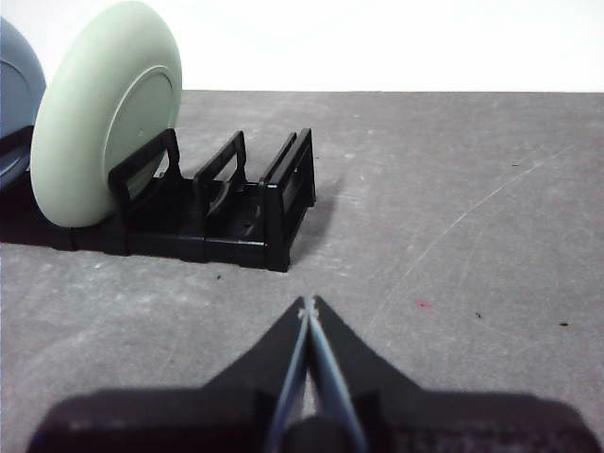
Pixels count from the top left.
Point to the blue plate, then give the depth in millimetres.
(13,103), 422 mm
What distance is the spot at pixel (426,374) from the camera at?
254 mm
In this photo, does the spot at pixel (215,68) lie less than 2000 mm from the point the shot was taken from?
Yes
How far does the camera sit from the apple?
I can't tell, because I don't see any apple.
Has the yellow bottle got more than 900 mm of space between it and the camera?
I don't see any yellow bottle in this image.
